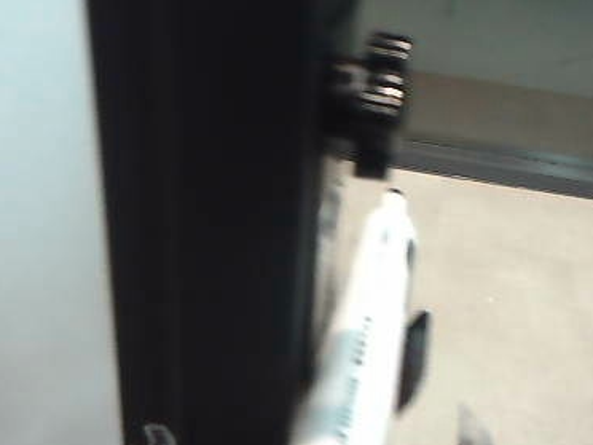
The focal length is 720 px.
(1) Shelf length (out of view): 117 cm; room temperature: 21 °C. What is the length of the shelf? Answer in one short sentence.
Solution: The shelf is 117 cm long.
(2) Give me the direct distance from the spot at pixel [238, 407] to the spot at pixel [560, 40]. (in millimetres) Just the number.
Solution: 1719
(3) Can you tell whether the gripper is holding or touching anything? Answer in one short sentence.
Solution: No, the gripper's fingers can't be clearly made out, so it isn't possible to tell.
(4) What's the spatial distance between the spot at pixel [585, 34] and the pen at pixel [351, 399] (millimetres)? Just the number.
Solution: 1724
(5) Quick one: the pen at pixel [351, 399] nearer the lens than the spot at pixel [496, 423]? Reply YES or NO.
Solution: YES
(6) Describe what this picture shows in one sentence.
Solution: A slim, pen-like object with a pointed end and some printing on it lies beside a wide black upright strip, with a pale beige surface to the right.
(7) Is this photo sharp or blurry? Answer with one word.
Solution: Blurry
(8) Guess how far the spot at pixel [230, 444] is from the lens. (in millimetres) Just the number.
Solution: 131
